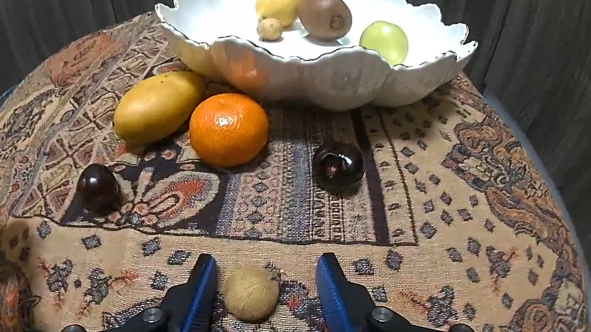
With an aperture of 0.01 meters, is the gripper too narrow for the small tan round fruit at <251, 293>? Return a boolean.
True

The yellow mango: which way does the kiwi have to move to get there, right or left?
left

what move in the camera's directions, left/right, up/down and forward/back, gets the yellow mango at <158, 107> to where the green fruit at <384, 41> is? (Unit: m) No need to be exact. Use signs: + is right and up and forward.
(0.17, 0.08, 0.05)

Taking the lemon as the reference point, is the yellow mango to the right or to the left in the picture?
left

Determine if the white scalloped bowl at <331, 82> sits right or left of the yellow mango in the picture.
right

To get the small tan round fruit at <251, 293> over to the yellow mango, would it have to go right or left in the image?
left

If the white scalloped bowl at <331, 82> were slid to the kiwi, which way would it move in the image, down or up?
up

